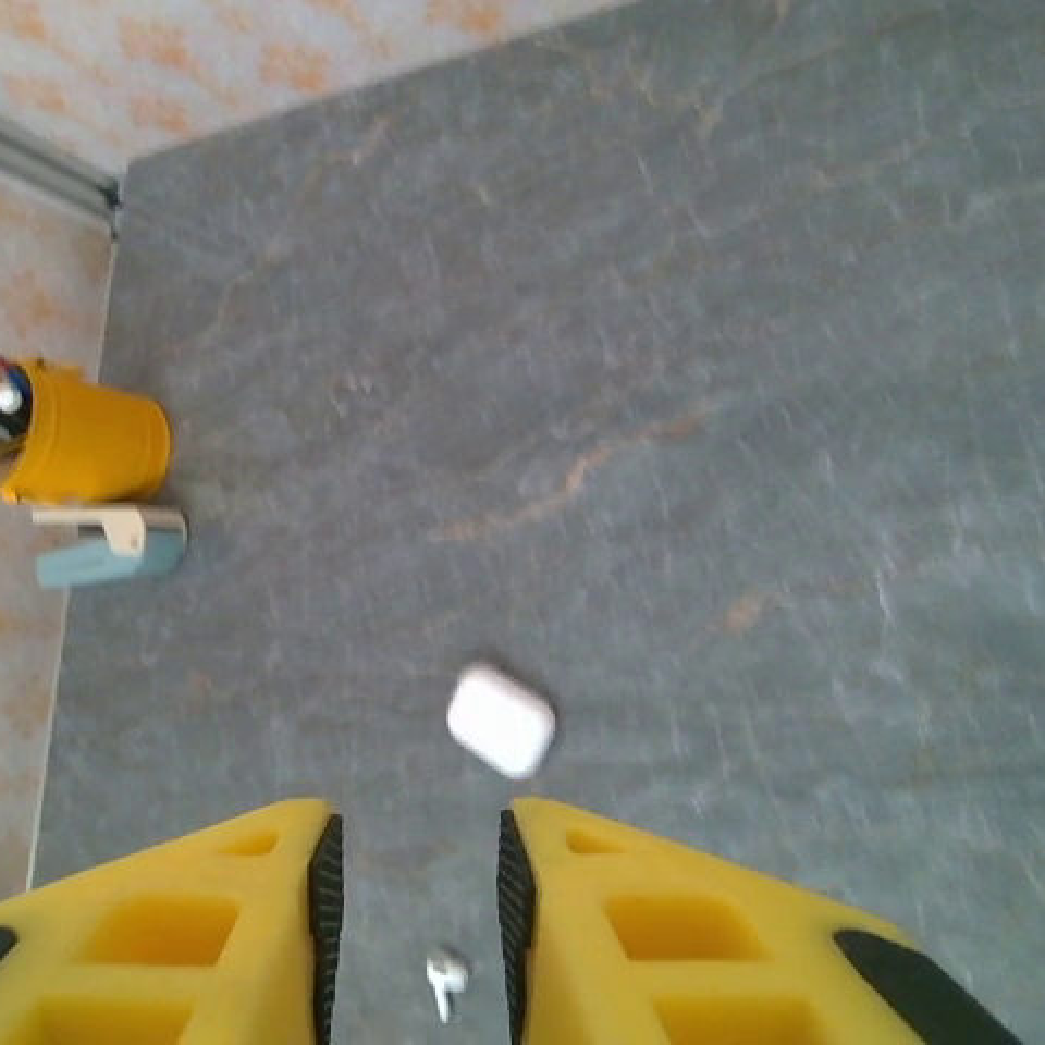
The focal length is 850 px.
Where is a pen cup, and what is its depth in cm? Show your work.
Position in the image: (96, 445)
Endpoints: (52, 504), (104, 387)
Size in pixels = √((104 - 52)² + (504 - 387)²) = 128 px
Real size ≈ 9.4 cm
Distance = focal length × real size / size in pixels = 850 × 9.4 / 128 = 62.4 cm
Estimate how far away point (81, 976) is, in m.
0.057
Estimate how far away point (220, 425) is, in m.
0.632
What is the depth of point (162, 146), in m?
0.717
